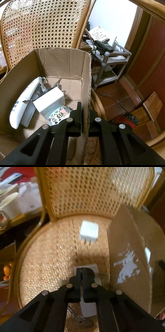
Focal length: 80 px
Query: Give an estimate of the distance between the open brown cardboard box seen at (63, 63) and the white rectangular power adapter seen at (49, 100).
Result: Roughly 11.6 cm
Query: depth of the spot at pixel (65, 125)
Result: Roughly 6.8 cm
Query: So how far away from us is the white rectangular power adapter seen at (49, 100) in this picture?
Result: Roughly 14.2 cm
Query: Depth of the open brown cardboard box seen at (63, 63) minus depth of the spot at pixel (28, 89)?
Result: Roughly 6.7 cm
Query: Checking: how far is the spot at pixel (88, 97) from my camera right now?
Result: Roughly 9.5 cm
Query: How long would a straight line from the spot at pixel (28, 89) to the spot at pixel (88, 97) be?
Result: Roughly 14.1 cm
Query: does the spot at pixel (39, 99) sit further than 10 cm away from the lens
Result: Yes
Query: Using depth, how far is the spot at pixel (39, 99) from the spot at pixel (65, 125)?
Result: Roughly 9.8 cm
